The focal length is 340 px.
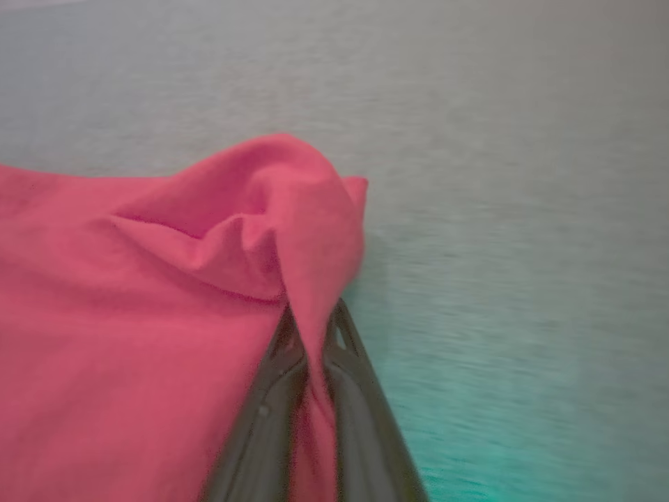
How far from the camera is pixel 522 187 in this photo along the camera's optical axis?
13.0 centimetres

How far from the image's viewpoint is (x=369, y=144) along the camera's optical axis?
0.468 ft

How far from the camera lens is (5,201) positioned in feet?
0.42

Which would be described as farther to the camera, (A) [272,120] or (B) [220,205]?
(A) [272,120]

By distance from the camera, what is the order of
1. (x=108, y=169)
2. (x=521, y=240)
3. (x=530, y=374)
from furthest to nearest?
(x=108, y=169) > (x=521, y=240) > (x=530, y=374)

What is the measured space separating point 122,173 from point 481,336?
0.496ft

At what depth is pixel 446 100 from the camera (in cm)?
15.4

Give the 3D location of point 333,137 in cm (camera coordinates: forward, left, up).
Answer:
(14.5, 0.1, 4.6)

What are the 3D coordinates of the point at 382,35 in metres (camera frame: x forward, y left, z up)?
(0.184, -0.024, 0.109)

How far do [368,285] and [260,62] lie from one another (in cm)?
13.2

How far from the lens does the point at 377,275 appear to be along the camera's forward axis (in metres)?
0.12

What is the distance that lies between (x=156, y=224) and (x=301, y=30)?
143 millimetres

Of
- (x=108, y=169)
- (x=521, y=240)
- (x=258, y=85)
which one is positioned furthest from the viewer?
(x=258, y=85)

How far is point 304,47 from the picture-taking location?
0.18 meters

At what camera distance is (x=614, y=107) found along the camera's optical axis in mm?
151

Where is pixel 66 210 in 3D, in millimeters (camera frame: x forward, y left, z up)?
(122, 100, 16)

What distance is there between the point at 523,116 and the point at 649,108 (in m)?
0.05

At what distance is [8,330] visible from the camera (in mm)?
96

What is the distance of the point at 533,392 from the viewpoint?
0.10 m

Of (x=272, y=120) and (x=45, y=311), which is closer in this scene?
(x=45, y=311)

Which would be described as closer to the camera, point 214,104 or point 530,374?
point 530,374

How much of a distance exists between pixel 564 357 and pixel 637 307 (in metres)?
0.03
